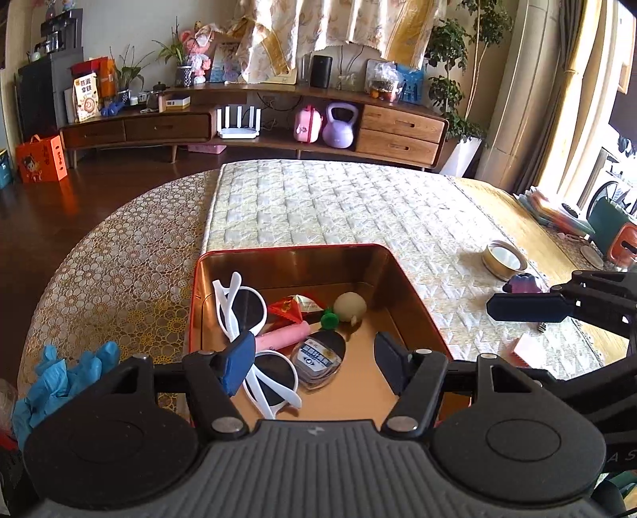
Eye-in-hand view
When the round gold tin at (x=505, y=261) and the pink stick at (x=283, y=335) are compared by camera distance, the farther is the round gold tin.
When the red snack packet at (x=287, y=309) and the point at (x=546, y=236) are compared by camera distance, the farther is the point at (x=546, y=236).
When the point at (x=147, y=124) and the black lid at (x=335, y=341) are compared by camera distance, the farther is the point at (x=147, y=124).
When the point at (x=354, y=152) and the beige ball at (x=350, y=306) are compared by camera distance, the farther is the point at (x=354, y=152).
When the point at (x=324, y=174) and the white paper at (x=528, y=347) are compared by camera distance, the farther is the point at (x=324, y=174).
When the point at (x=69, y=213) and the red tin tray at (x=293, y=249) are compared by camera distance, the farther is the point at (x=69, y=213).
